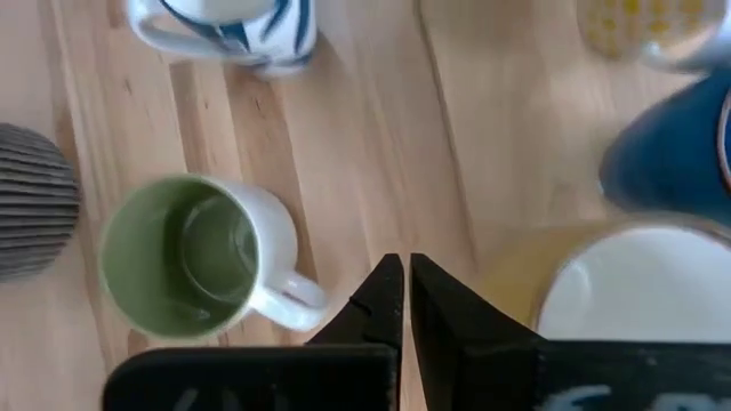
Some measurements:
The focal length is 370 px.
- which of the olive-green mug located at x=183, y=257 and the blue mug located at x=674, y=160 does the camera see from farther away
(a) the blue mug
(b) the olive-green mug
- (b) the olive-green mug
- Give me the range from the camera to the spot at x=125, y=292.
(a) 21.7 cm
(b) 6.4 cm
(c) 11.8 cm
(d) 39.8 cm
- (a) 21.7 cm
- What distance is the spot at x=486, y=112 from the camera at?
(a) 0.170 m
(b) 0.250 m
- (b) 0.250 m
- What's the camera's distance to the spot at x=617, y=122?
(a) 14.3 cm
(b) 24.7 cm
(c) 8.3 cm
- (b) 24.7 cm
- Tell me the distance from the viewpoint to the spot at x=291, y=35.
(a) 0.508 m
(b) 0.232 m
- (b) 0.232 m
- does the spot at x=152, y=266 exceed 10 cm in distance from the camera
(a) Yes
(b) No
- (a) Yes
